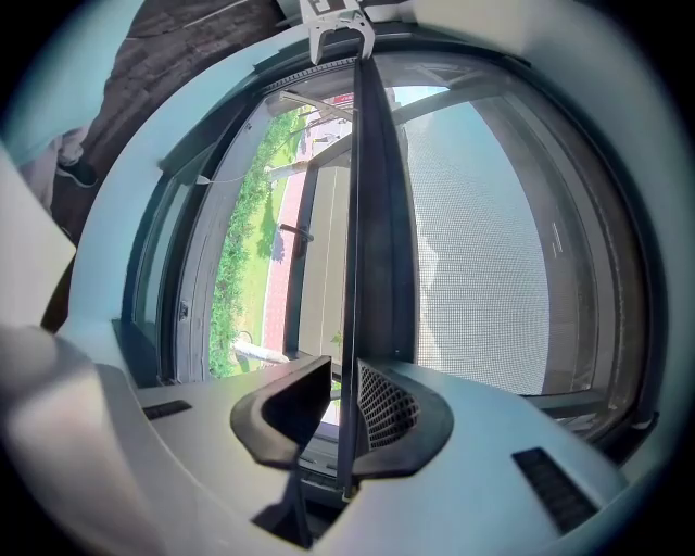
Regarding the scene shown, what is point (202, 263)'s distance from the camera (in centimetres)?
27.5

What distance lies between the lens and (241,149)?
0.327 metres

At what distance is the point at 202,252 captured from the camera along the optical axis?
27.2cm

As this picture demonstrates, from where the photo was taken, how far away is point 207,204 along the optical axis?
264mm

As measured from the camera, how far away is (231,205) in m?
0.348
